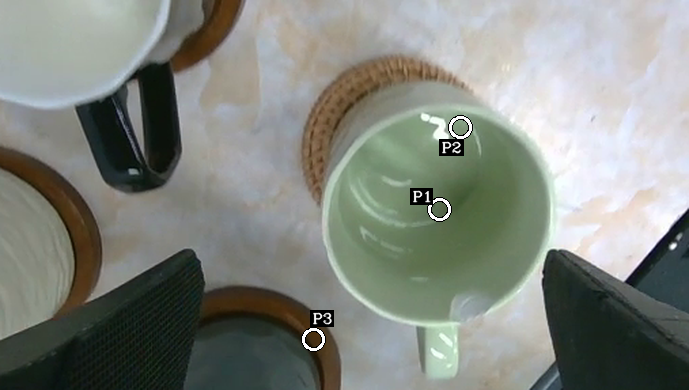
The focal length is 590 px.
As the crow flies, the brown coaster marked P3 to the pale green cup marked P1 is 4.0 inches.
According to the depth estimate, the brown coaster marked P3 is 12.9 inches from the camera.
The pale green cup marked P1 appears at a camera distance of 11.9 inches.
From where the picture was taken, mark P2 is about 11.4 inches away.
